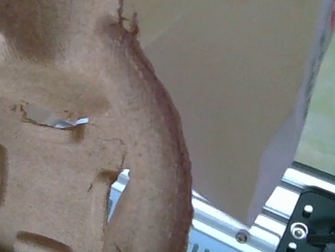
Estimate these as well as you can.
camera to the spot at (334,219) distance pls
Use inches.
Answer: ~13 inches.
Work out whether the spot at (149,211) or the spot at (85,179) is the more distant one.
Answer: The spot at (85,179).
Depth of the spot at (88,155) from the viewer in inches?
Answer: ~4 inches.
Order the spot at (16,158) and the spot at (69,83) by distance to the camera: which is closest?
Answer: The spot at (69,83).
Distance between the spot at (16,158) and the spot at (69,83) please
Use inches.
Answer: ~2 inches.
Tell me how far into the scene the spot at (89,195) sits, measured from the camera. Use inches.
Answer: ~4 inches.
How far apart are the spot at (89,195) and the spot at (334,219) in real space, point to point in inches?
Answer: ~11 inches.
